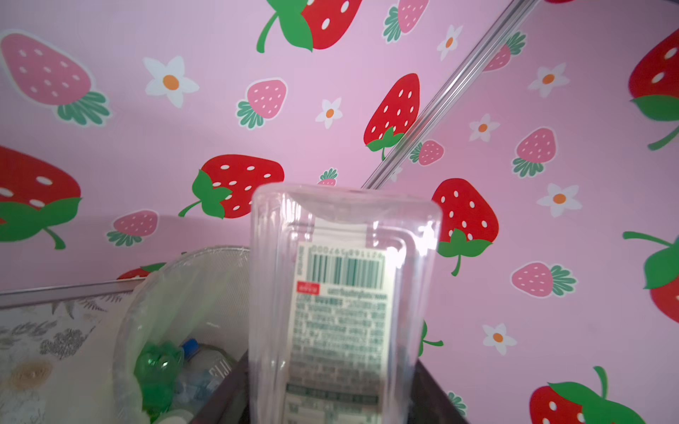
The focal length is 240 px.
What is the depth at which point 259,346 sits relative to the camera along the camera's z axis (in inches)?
2.89

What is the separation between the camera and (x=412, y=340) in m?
0.07

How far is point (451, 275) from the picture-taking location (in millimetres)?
596

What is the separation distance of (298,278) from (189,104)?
39.1 cm

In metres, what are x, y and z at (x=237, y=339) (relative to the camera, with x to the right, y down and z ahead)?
(-0.186, 0.221, 0.482)

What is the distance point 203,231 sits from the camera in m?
0.54

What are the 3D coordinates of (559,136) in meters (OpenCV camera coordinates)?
(0.455, -0.161, 0.470)

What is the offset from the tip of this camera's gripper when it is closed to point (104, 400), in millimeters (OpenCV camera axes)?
(-182, 84, 98)

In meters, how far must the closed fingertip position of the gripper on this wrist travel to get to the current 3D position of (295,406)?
0.02

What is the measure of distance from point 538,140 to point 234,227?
696 millimetres

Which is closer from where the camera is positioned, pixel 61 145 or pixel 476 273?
pixel 61 145

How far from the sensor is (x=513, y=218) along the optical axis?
516mm

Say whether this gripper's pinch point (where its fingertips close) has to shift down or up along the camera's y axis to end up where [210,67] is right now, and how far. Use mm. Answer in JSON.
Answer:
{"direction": "up", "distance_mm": 256}

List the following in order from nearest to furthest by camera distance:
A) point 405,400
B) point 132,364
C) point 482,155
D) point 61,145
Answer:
1. point 405,400
2. point 132,364
3. point 61,145
4. point 482,155

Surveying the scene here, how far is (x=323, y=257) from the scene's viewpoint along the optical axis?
70 mm

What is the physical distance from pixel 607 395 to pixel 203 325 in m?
0.74

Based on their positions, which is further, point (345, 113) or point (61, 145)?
point (345, 113)

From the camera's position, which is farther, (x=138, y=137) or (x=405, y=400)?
(x=138, y=137)

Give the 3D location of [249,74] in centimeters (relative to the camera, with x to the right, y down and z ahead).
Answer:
(-12.4, -21.4, 36.6)

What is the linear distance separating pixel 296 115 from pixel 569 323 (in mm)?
642

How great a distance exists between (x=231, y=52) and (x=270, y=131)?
137 mm

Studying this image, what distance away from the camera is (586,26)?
0.45 metres

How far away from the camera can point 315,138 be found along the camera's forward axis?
1.706 feet

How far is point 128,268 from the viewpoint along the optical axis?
50.3 centimetres

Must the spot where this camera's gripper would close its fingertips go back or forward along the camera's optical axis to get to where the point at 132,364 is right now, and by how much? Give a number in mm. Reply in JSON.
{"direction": "forward", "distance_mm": 122}

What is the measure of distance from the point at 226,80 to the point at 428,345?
70.7 centimetres

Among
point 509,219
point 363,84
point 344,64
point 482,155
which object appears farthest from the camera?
point 482,155
